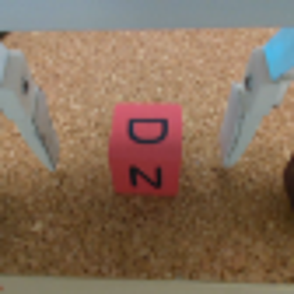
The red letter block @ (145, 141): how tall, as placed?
Approx. 3.6 cm.

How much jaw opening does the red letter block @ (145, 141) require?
Approx. 3.3 cm.

